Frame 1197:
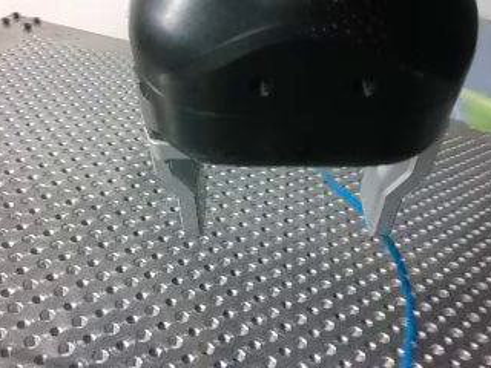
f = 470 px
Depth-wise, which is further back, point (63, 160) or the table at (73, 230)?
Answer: point (63, 160)
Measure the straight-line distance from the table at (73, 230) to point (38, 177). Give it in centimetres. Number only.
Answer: 7.6
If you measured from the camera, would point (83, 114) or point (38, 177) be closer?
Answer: point (38, 177)
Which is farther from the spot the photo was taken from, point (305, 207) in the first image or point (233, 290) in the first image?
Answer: point (305, 207) in the first image
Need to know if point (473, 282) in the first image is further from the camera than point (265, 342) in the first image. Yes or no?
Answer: Yes.
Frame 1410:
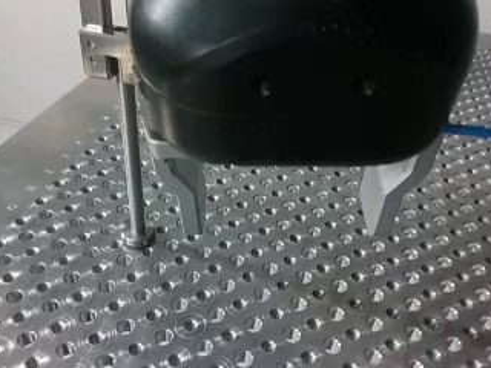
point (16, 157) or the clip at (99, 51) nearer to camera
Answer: clip at (99, 51)
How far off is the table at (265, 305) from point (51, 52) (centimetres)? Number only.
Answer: 137.2
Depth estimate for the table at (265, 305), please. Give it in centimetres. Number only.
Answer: 24.5
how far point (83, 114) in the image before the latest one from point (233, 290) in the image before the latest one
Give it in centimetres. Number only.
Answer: 27.8
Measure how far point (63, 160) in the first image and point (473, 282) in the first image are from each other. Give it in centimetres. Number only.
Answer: 37.8
